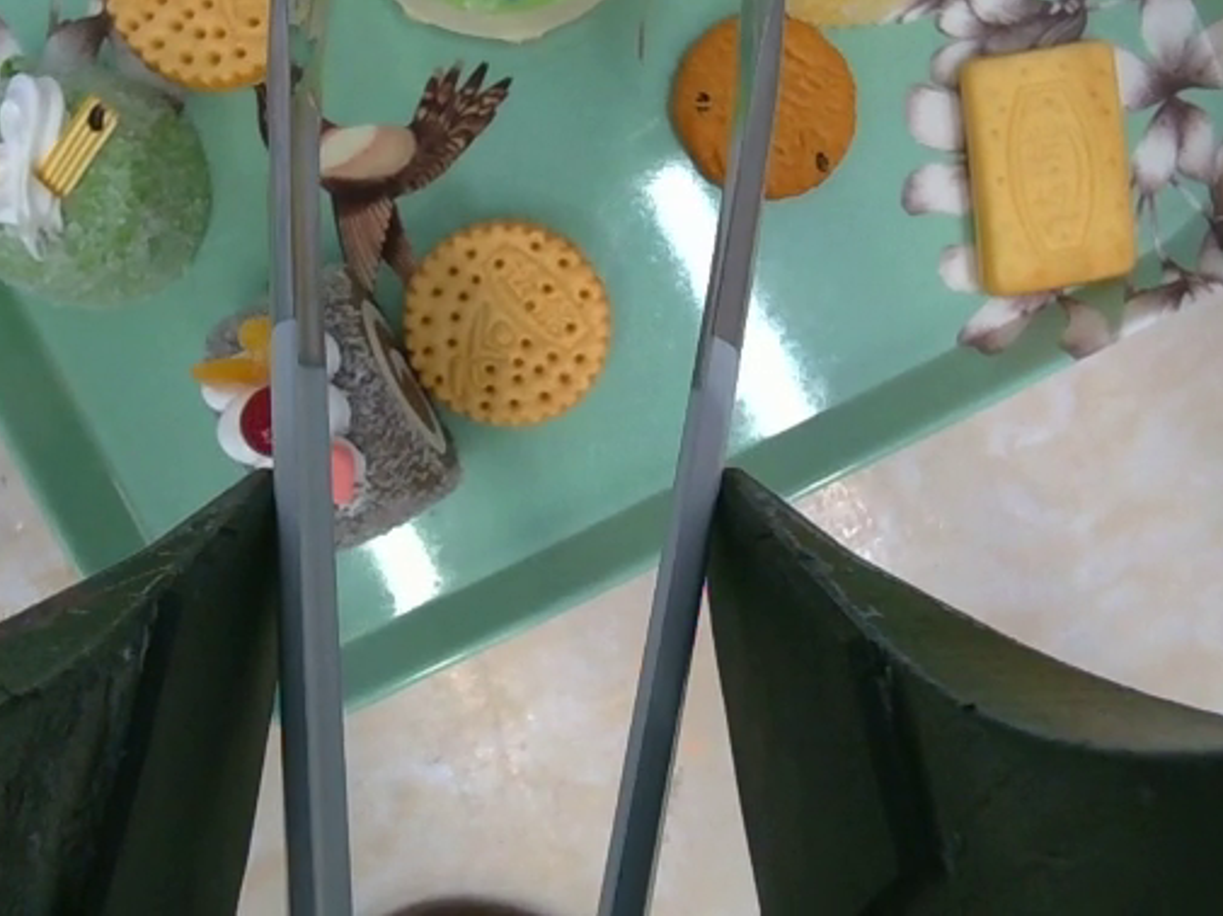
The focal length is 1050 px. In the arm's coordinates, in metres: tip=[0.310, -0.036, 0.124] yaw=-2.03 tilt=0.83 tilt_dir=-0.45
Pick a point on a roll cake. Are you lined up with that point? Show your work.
Roll cake: pixel (379, 420)
Spot straight below the gripper: (513, 412)
Error right in the picture ≈ -0.026 m
Error up in the picture ≈ 0.003 m
Picture right, in the arm's axes = (cos(yaw), sin(yaw)) = (cos(-2.03), sin(-2.03)) = (-0.443, -0.896)
Picture up, in the arm's axes = (-sin(yaw), cos(yaw)) = (0.896, -0.443)
Move = error right × picture right + error up × picture up = -0.026 × (-0.443, -0.896) + 0.003 × (0.896, -0.443) = (0.014, 0.022) m
Target = tip + move = (0.310, -0.036) + (0.014, 0.022) = (0.324, -0.014) m
Distance to move = √(0.014² + 0.022²) = 0.026 m
Lined up (within 0.02 m)? 0.026 ≥ 0.02, so no
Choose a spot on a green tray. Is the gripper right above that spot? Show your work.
Green tray: pixel (604, 214)
Spot straight below the gripper: (513, 412)
Error right in the picture ≈ 0.022 m
Error up in the picture ≈ 0.046 m
Picture right, in the arm's axes = (cos(yaw), sin(yaw)) = (cos(-2.03), sin(-2.03)) = (-0.443, -0.896)
Picture up, in the arm's axes = (-sin(yaw), cos(yaw)) = (0.896, -0.443)
Move = error right × picture right + error up × picture up = 0.022 × (-0.443, -0.896) + 0.046 × (0.896, -0.443) = (0.031, -0.040) m
Target = tip + move = (0.310, -0.036) + (0.031, -0.040) = (0.341, -0.076) m
Distance to move = √(0.031² + (-0.040)²) = 0.051 m
Lined up (within 0.02 m)? 0.051 ≥ 0.02, so no
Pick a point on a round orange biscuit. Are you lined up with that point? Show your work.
Round orange biscuit: pixel (507, 323)
Spot straight below the gripper: (513, 412)
Error right in the picture ≈ -0.001 m
Error up in the picture ≈ 0.021 m
Picture right, in the arm's axes = (cos(yaw), sin(yaw)) = (cos(-2.03), sin(-2.03)) = (-0.443, -0.896)
Picture up, in the arm's axes = (-sin(yaw), cos(yaw)) = (0.896, -0.443)
Move = error right × picture right + error up × picture up = -0.001 × (-0.443, -0.896) + 0.021 × (0.896, -0.443) = (0.019, -0.008) m
Target = tip + move = (0.310, -0.036) + (0.019, -0.008) = (0.329, -0.044) m
Distance to move = √(0.019² + (-0.008)²) = 0.021 m
Lined up (within 0.02 m)? 0.021 ≥ 0.02, so no
